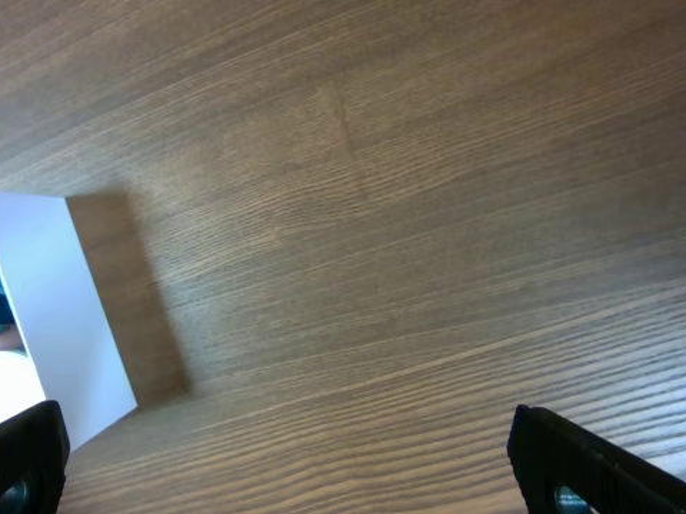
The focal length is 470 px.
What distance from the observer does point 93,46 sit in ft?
1.196

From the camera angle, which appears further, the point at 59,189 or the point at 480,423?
the point at 59,189

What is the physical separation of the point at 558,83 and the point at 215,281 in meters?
0.288

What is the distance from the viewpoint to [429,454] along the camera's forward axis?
353mm

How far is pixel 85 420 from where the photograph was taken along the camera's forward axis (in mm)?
310

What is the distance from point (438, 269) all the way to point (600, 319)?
0.377 ft

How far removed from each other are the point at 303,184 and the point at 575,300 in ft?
0.689

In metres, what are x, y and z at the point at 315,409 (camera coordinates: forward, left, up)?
(0.360, 0.022, -0.118)

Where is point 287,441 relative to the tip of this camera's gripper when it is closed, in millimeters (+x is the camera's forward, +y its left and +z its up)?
(269, 35, -112)

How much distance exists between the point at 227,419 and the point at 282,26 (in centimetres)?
31.1

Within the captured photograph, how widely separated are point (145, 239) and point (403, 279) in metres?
0.210

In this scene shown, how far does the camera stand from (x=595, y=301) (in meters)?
0.337

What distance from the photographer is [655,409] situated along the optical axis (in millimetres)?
336

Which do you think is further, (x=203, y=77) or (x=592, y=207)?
(x=203, y=77)

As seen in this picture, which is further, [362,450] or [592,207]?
[362,450]

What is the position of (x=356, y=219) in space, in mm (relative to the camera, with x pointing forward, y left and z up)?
(350, -9, 28)

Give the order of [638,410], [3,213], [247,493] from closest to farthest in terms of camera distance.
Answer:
1. [3,213]
2. [638,410]
3. [247,493]

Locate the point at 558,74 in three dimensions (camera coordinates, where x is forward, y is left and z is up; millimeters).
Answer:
(332, -147, 126)

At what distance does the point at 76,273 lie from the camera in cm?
35.4

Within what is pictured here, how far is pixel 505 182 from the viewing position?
0.338 meters

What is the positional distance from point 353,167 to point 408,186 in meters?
0.042

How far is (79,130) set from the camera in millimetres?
369

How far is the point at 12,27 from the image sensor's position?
371 millimetres

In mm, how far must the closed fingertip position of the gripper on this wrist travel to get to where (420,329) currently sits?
264

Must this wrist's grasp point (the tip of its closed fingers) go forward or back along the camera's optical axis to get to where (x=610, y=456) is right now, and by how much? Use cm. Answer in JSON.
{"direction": "back", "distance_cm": 2.1}

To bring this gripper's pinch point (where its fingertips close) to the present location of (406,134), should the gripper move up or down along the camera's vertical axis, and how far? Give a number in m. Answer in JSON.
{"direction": "up", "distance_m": 0.124}

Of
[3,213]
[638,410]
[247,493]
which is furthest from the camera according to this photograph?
[247,493]
